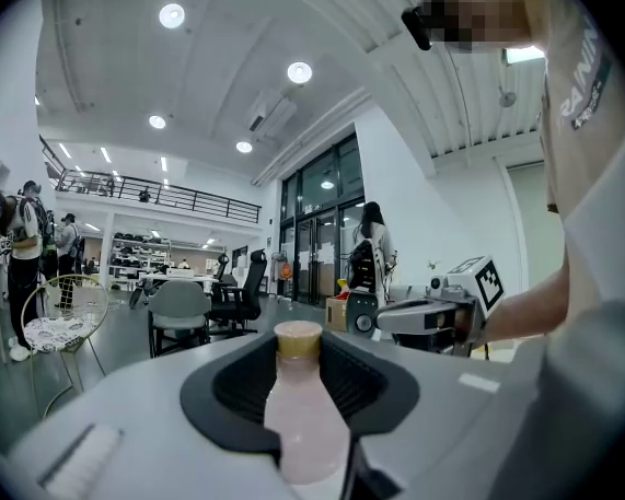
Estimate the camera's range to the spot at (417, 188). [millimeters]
About 2403 millimeters from the camera.
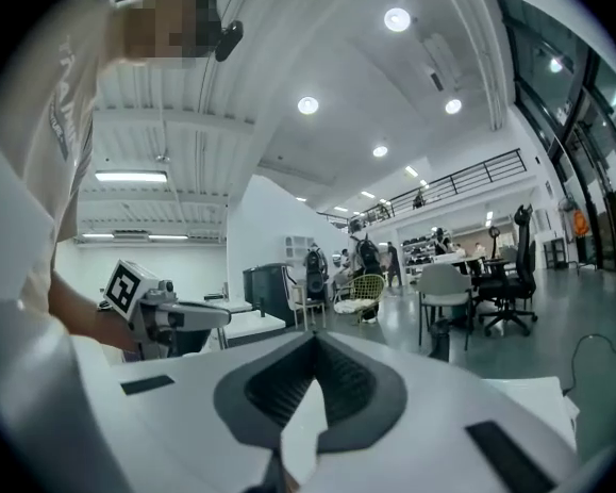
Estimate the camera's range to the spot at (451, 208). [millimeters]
About 3974 millimeters from the camera.
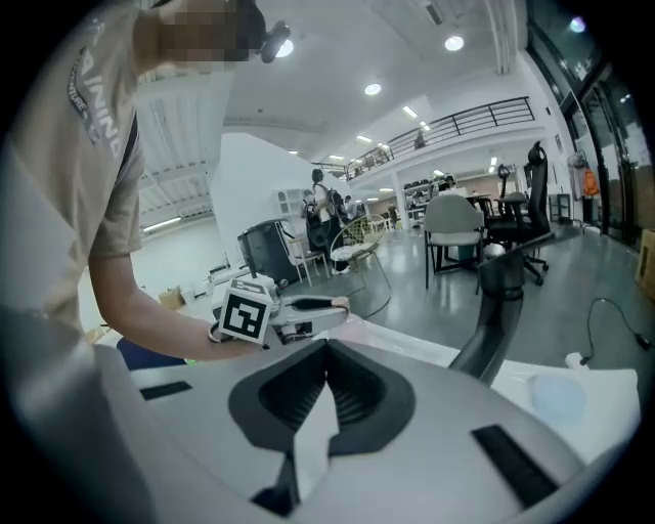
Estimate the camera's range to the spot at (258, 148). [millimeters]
About 2868 millimeters from the camera.
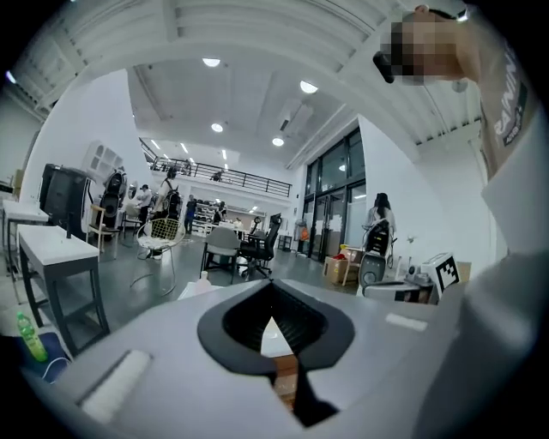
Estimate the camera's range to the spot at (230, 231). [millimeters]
About 1584 millimeters from the camera.
